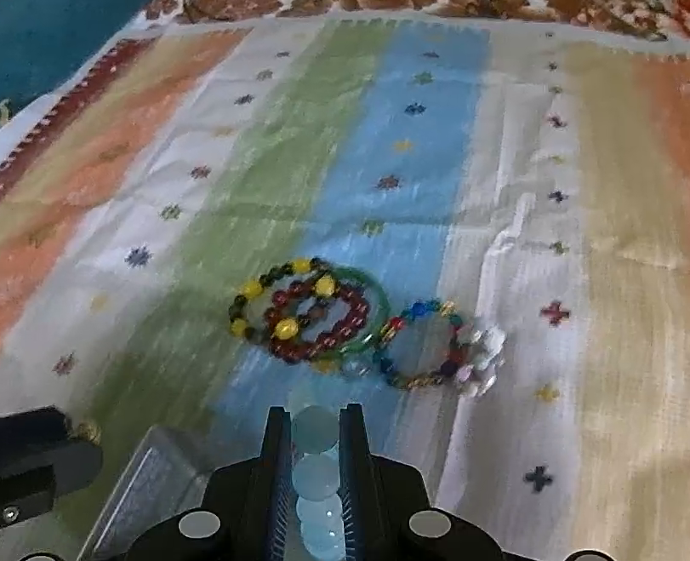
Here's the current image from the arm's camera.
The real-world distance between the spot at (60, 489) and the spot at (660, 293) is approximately 367 mm.
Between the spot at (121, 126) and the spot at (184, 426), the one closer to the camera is the spot at (184, 426).
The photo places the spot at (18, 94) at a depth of 653 mm.
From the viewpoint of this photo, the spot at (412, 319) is 343 mm away.
